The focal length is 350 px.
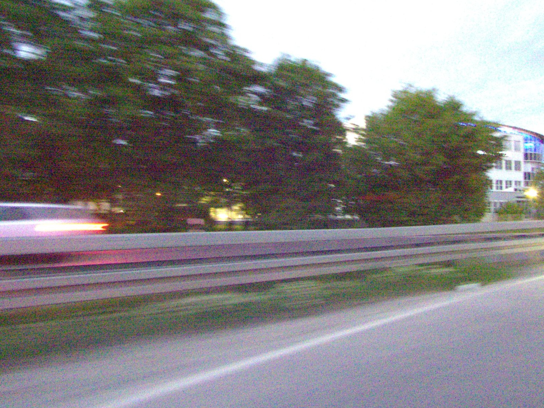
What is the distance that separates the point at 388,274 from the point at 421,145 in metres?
18.0

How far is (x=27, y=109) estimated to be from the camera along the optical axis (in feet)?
44.2

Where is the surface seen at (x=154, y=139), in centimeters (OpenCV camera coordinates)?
(-534, -283, 1607)

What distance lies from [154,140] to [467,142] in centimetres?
1991

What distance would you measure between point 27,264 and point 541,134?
273 feet

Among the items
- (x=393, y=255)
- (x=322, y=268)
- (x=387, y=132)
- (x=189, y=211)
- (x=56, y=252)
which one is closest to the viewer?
(x=56, y=252)

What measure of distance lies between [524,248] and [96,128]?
15.8 metres

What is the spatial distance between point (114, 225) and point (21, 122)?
6.87 m

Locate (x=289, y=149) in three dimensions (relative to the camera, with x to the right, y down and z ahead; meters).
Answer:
(0.98, -2.88, 19.07)

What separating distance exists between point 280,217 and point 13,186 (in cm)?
1208

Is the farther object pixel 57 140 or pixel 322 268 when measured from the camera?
pixel 57 140

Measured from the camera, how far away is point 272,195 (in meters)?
20.0

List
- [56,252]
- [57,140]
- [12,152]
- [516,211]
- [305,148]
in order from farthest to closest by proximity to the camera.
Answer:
1. [516,211]
2. [305,148]
3. [57,140]
4. [12,152]
5. [56,252]

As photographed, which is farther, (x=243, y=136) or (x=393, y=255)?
(x=243, y=136)

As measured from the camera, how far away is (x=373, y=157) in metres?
27.4

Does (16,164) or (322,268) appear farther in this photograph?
(16,164)

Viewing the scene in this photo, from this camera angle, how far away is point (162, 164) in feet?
56.9

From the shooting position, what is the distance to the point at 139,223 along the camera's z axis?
56.0 ft

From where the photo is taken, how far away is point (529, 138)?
6719 centimetres

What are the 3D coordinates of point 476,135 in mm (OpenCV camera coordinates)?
(13499, -4339, 22690)

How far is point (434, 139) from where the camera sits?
22.3m

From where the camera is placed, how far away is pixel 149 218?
1666 cm

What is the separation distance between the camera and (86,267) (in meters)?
8.80
